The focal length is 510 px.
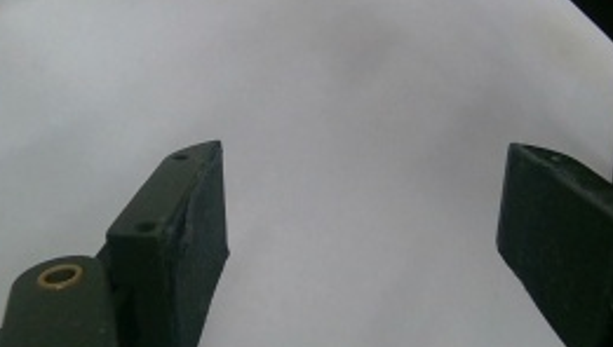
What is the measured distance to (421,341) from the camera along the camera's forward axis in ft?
0.63

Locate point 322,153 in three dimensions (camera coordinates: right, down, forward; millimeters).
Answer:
(7, -8, 215)

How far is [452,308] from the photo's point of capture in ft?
0.68

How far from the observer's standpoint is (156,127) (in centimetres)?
18.2

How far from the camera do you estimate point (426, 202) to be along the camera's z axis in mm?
231

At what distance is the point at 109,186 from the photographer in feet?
0.54

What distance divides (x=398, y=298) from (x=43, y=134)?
0.452 feet

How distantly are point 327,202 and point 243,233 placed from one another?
0.04 meters

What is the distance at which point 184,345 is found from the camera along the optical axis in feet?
0.25

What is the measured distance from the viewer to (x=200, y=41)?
0.699ft

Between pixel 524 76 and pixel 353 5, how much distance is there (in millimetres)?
134

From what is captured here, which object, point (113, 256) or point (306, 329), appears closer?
point (113, 256)

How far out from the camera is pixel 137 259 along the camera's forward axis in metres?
0.07

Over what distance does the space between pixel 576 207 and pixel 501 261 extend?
167mm

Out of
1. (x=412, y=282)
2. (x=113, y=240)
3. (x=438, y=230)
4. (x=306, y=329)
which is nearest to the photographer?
(x=113, y=240)

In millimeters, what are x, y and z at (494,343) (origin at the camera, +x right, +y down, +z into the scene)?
(78, 71, 210)

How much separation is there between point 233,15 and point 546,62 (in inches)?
9.48

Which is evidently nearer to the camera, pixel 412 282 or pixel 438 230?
pixel 412 282

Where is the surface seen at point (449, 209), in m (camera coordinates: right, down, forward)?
(0.067, 0.017, 0.237)

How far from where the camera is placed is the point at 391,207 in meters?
0.22

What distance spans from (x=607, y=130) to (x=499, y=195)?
0.501 feet

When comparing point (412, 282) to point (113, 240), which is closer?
point (113, 240)

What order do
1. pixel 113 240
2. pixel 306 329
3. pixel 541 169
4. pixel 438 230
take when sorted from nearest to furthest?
pixel 113 240
pixel 541 169
pixel 306 329
pixel 438 230
